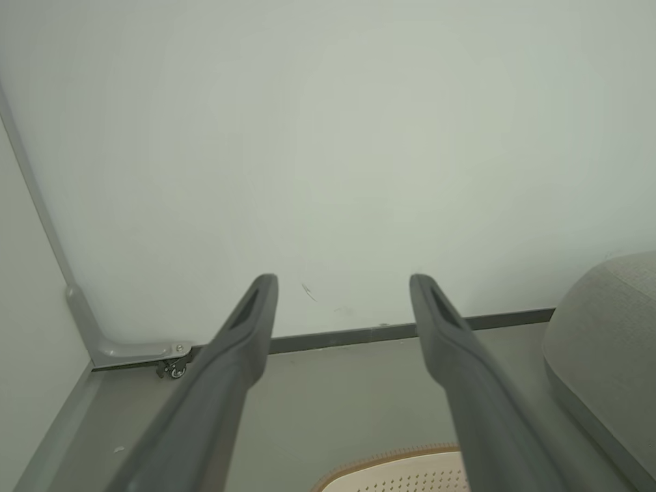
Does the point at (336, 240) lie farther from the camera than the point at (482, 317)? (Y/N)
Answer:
N
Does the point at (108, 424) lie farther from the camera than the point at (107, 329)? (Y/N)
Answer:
N
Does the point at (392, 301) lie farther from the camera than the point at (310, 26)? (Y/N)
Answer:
Y
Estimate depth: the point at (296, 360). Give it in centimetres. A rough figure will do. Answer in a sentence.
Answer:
The depth is 86cm.
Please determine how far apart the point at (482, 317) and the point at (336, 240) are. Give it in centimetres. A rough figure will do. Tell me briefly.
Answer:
Somewhere around 50cm.
